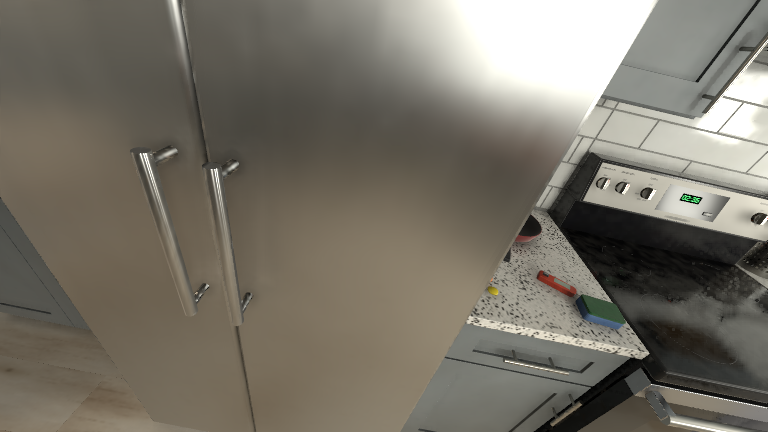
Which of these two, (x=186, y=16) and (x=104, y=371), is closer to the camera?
(x=186, y=16)

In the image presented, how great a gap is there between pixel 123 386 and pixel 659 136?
2320 millimetres

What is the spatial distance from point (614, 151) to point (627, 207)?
0.707 feet

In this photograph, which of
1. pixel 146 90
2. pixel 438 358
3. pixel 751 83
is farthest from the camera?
pixel 751 83

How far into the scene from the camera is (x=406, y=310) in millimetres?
562

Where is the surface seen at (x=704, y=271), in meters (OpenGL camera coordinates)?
(1.217, -0.211, -1.056)

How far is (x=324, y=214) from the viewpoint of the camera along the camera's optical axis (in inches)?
17.71

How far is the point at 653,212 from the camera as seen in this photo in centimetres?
104.5

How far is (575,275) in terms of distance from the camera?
882 mm

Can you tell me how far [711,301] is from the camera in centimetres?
90.6

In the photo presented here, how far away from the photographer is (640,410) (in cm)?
74.6

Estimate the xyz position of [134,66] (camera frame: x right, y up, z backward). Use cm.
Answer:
(-31.5, 18.9, -35.1)

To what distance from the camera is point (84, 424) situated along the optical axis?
1052 mm

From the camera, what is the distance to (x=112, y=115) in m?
0.390

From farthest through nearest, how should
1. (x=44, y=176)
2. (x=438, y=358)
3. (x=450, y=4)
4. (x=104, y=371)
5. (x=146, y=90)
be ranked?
(x=104, y=371)
(x=438, y=358)
(x=44, y=176)
(x=146, y=90)
(x=450, y=4)

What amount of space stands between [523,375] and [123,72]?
3.552 ft

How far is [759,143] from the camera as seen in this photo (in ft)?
3.226

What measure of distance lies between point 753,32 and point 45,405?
2.405 m

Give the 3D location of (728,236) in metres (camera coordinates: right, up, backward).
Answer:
(1.352, -0.080, -1.091)

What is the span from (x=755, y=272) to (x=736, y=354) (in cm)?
69.2

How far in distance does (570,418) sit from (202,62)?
4.199 feet

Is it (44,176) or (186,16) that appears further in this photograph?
(44,176)

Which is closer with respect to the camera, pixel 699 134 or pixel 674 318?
pixel 674 318
